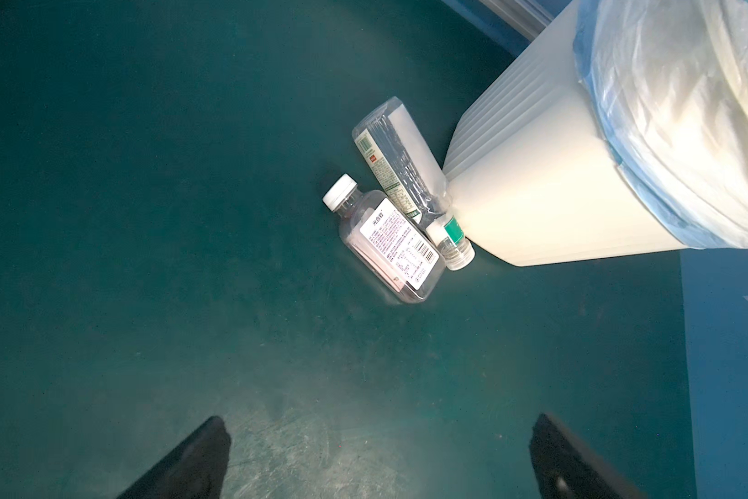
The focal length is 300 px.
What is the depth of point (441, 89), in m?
0.468
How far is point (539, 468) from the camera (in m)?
0.087
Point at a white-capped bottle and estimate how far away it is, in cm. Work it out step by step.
Location: (376, 231)
Endpoints: (333, 186), (433, 288)
Size in pixels = √((433 - 333)² + (288 - 186)²) = 143 px
Actual size ≈ 15.5 cm
Distance from the camera = focal length × actual size / size in pixels = 300 × 15.5 / 143 = 32.5 cm
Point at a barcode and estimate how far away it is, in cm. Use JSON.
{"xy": [422, 246], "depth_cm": 35.5}
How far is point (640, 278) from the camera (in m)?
0.613
